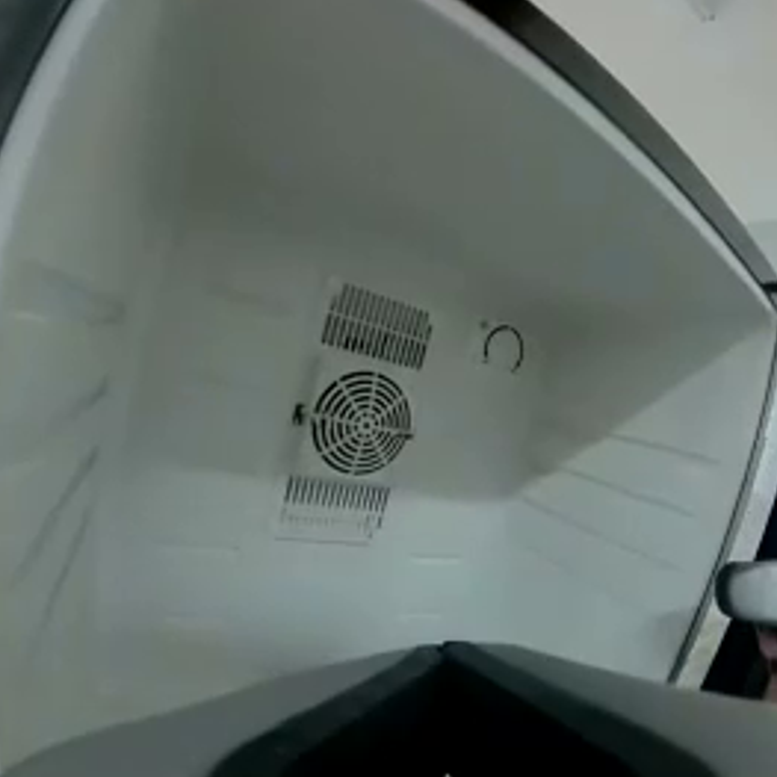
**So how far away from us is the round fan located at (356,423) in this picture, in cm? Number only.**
35.6

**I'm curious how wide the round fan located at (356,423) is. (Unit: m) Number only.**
0.082

